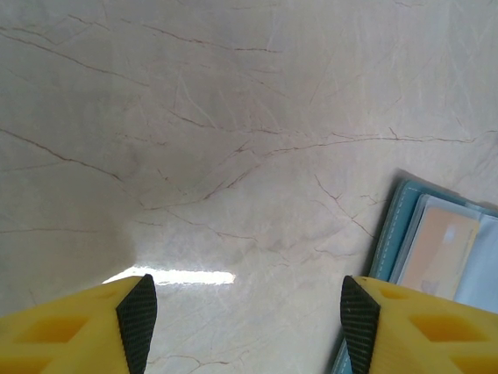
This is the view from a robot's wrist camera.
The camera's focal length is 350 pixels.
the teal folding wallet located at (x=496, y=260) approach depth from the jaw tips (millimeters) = 87
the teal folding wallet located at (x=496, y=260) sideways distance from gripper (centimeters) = 14.7 right
